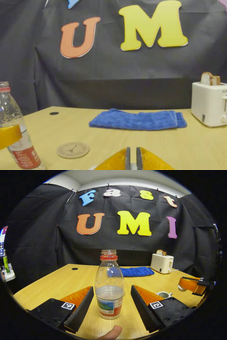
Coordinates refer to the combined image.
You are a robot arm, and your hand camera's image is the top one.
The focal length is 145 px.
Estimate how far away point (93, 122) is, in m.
0.540
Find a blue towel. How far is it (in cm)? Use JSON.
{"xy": [137, 119], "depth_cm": 55.1}
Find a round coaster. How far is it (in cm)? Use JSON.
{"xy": [72, 149], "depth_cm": 34.0}
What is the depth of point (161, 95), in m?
0.738
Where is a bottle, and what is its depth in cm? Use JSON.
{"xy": [27, 157], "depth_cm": 18.4}
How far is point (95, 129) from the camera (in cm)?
50.5
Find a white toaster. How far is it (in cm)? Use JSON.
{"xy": [213, 103], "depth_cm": 41.7}
